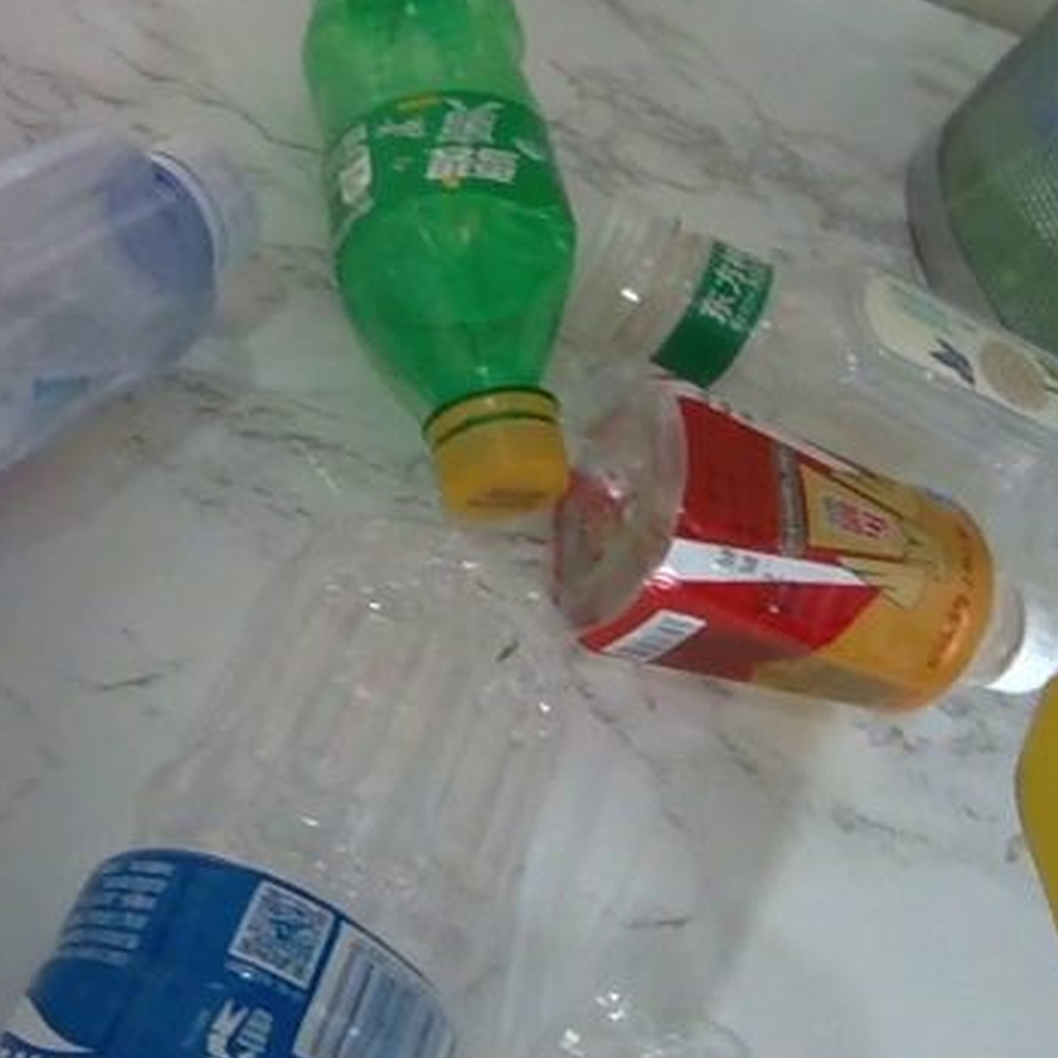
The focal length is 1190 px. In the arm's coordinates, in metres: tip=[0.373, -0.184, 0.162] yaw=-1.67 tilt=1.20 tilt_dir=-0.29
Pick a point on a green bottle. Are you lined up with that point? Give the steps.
Green bottle: pixel (441, 177)
Going straight down, the gripper lands at: (136, 942)
Gap right in the picture ≈ 0.045 m
Gap up in the picture ≈ 0.166 m
Picture right, in the arm's axes = (cos(yaw), sin(yaw)) = (cos(-1.67), sin(-1.67)) = (-0.099, -0.995)
Picture up, in the arm's axes = (-sin(yaw), cos(yaw)) = (0.995, -0.099)
Move = gap right × picture right + gap up × picture up = 0.045 × (-0.099, -0.995) + 0.166 × (0.995, -0.099) = (0.161, -0.061) m
Goal = tip + move = (0.373, -0.184) + (0.161, -0.061) = (0.534, -0.245) m
Length of the move = √(0.161² + (-0.061)²) = 0.172 m
Lined up (within 0.02 m)? 0.172 ≥ 0.02, so no
